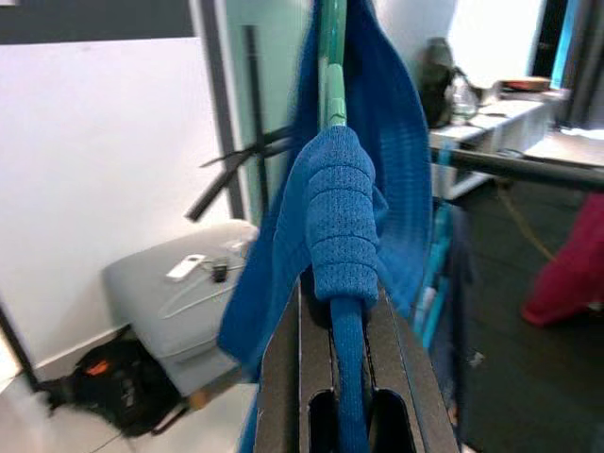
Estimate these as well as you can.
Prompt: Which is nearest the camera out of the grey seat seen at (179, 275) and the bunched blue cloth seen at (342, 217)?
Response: the bunched blue cloth

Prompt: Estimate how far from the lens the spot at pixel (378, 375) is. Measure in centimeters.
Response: about 6.8 centimeters

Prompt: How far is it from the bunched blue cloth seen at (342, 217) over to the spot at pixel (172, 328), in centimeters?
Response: about 91.5 centimeters

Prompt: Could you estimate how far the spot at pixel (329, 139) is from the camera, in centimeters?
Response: about 10.0 centimeters

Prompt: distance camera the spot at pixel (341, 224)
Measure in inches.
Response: about 3.3 inches

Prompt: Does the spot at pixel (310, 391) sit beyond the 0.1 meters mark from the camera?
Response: no

